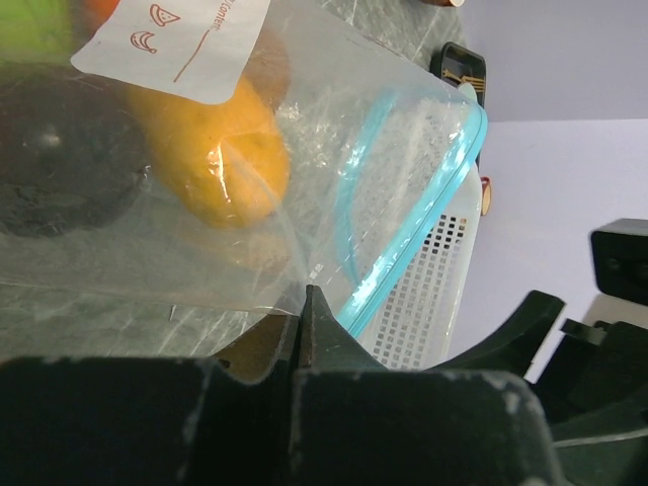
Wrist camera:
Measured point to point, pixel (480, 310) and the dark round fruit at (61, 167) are 0.762 metres apart.
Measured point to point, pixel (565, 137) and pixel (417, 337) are 0.600 metres apart.
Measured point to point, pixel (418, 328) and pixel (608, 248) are 0.315 metres apart.
